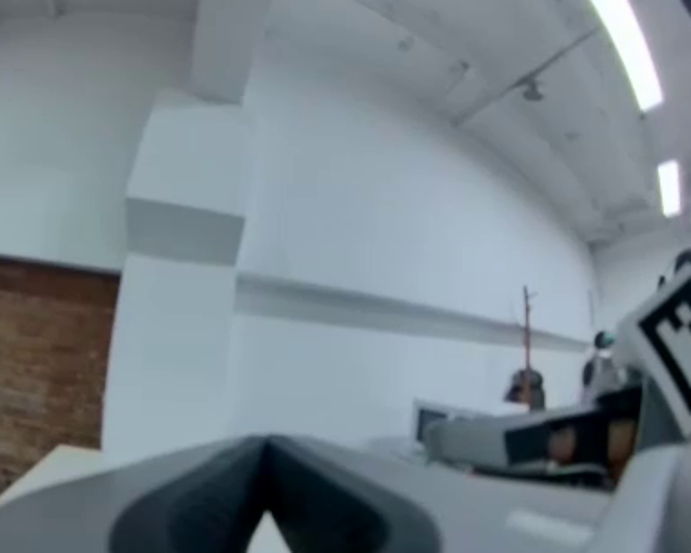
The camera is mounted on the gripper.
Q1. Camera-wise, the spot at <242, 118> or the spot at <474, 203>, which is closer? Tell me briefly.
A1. Looks like the spot at <242, 118>.

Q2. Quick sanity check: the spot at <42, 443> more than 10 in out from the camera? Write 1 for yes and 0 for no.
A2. 1

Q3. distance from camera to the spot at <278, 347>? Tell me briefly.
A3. Around 44.9 in.

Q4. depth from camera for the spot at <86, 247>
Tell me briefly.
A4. Close to 27.3 in.

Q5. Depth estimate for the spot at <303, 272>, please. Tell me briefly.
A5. Depth: 44.2 in.

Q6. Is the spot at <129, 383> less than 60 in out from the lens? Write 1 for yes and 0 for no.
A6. 1

